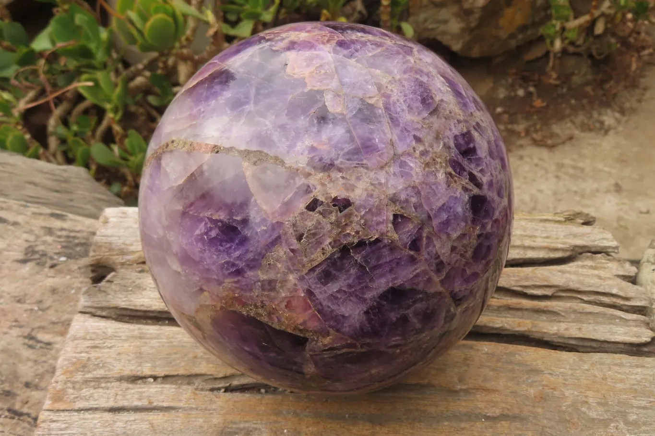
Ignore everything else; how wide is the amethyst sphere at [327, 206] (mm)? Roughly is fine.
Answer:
Approximately 146 millimeters.
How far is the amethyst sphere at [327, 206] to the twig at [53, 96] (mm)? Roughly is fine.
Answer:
Approximately 315 millimeters.
